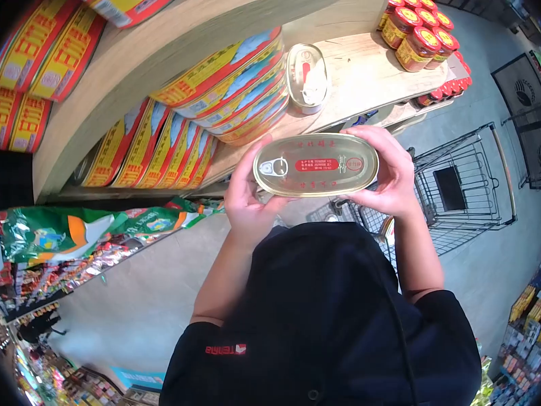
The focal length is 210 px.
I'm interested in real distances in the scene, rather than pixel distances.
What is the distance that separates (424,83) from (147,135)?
1.818 feet

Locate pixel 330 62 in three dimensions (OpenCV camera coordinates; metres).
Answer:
(0.122, -0.299, 0.352)

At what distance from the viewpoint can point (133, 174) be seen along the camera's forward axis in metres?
0.203

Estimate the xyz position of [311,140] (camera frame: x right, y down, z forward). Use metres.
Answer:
(0.046, -0.070, 0.224)

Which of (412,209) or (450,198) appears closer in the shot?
(412,209)

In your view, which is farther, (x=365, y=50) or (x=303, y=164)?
(x=365, y=50)

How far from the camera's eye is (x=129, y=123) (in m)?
0.161

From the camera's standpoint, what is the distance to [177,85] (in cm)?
13.2

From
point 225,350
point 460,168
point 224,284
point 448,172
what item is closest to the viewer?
point 225,350

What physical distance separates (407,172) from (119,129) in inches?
12.37

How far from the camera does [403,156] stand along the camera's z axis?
0.658ft

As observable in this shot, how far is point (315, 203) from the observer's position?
4.699 ft

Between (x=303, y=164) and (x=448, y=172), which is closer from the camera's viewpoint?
(x=303, y=164)

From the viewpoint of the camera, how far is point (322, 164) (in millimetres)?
230

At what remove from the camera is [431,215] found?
94.7cm

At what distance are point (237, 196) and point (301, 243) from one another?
0.661ft

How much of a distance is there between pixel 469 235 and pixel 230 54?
1.032 meters

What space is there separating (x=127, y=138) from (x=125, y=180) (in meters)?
0.053

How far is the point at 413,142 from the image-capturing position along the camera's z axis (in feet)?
4.224

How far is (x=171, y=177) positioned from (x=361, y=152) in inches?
10.12

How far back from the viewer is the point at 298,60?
1.022 ft

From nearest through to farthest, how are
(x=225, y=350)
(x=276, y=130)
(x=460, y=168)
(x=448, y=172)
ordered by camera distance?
(x=225, y=350) → (x=276, y=130) → (x=460, y=168) → (x=448, y=172)

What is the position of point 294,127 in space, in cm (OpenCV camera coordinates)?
(4.1, -13.6, 35.4)
